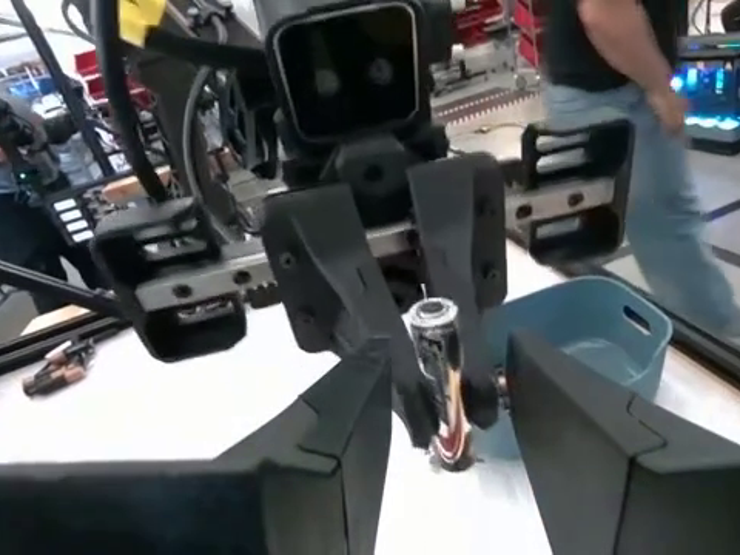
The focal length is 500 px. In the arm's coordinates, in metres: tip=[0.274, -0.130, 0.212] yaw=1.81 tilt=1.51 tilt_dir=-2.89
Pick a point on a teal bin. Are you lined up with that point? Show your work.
Teal bin: at (586, 315)
Spot straight below the gripper: (466, 426)
Offset right in the picture ~ 0.109 m
Offset up in the picture ~ 0.279 m
Picture right, in the arm's axes = (cos(yaw), sin(yaw)) = (cos(1.81), sin(1.81)) = (-0.237, 0.972)
Picture up, in the arm's axes = (-sin(yaw), cos(yaw)) = (-0.972, -0.237)
Move = offset right * picture right + offset up * picture up = 0.109 * (-0.237, 0.972) + 0.279 * (-0.972, -0.237) = (-0.297, 0.040) m
New position = tip + move = (0.274, -0.130) + (-0.297, 0.040) = (-0.023, -0.090) m
Distance to move = sqrt((-0.297)**2 + 0.040**2) = 0.300 m
Lined up (within 0.02 m)? 0.300 >= 0.02, so no
